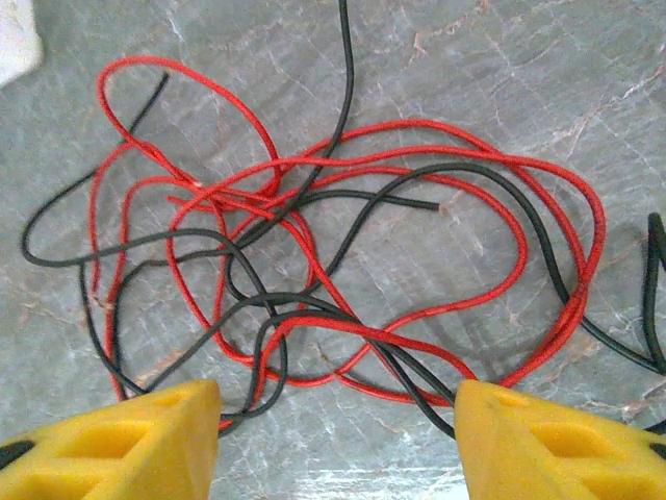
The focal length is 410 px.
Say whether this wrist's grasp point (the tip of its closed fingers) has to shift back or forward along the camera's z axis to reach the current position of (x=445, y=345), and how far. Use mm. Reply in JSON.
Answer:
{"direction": "forward", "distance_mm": 73}

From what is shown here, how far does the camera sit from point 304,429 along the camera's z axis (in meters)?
0.19

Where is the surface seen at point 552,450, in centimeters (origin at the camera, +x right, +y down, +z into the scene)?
(3.8, 3.6, 7.1)

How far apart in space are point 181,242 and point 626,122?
0.21m

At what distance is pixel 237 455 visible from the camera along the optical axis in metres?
0.20

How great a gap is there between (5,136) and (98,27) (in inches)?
4.22

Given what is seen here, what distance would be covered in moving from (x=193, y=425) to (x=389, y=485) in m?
0.13

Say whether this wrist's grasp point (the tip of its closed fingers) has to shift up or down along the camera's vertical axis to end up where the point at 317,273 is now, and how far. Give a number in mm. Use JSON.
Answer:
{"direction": "up", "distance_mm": 25}

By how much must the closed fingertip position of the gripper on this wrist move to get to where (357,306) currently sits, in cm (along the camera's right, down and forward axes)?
(0.9, -0.8, 8.8)

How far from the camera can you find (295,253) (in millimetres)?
194

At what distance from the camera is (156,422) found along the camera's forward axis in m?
0.07

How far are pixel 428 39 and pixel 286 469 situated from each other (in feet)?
0.67

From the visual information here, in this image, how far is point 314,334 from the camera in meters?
0.19

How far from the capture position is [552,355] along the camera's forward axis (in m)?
0.14

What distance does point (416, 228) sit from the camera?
0.17 m

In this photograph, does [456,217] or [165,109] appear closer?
[456,217]

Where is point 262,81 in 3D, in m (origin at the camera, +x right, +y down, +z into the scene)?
(-0.038, -0.083, 0.205)

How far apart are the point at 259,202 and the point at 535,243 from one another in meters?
0.12

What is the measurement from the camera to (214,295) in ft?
0.69

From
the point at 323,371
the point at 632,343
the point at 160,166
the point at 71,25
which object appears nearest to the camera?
the point at 632,343

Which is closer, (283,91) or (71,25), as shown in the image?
(283,91)

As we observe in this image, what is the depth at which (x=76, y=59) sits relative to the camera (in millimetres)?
258

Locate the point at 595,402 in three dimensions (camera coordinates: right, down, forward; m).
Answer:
(0.094, 0.057, 0.146)

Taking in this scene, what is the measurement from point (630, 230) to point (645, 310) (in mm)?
28

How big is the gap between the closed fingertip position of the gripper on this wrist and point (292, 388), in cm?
10.6

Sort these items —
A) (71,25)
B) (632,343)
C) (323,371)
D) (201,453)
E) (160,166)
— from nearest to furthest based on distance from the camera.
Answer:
(201,453) → (632,343) → (323,371) → (160,166) → (71,25)

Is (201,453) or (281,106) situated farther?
(281,106)
